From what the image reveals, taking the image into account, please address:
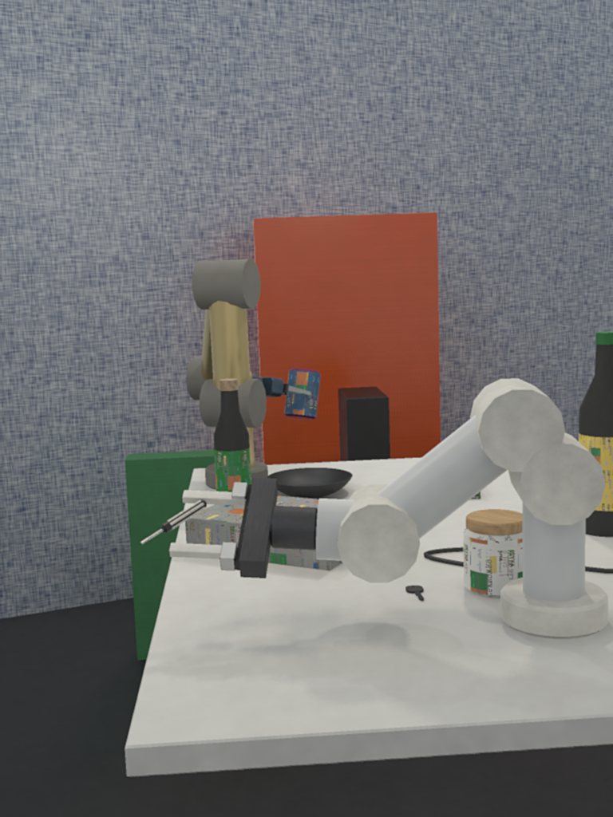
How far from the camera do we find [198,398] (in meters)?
2.058

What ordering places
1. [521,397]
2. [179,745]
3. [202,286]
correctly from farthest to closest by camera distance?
[202,286] > [521,397] > [179,745]

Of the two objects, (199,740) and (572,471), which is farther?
(572,471)

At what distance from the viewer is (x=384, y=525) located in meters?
1.044

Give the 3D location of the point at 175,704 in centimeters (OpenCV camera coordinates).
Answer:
(-12.6, 28.5, 91.3)

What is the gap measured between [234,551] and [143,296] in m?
2.832

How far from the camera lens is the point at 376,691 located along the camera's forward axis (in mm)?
927

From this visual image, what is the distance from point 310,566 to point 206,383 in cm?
60.3

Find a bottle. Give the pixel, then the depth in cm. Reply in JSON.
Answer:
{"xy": [231, 440], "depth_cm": 156.9}

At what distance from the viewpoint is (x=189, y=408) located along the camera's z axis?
3.896 meters

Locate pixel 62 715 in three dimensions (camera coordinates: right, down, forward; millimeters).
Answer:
(-738, 929, 2880)

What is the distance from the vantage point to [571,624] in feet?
3.385

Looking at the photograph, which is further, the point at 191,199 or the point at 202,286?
the point at 191,199

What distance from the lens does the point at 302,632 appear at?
1.084 m

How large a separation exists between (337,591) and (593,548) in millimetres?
398

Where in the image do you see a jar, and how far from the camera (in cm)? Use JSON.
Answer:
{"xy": [492, 550], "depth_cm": 115.6}

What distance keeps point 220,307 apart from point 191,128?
221.9 cm

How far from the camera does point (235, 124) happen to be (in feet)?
12.537

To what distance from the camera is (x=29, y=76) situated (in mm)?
3513
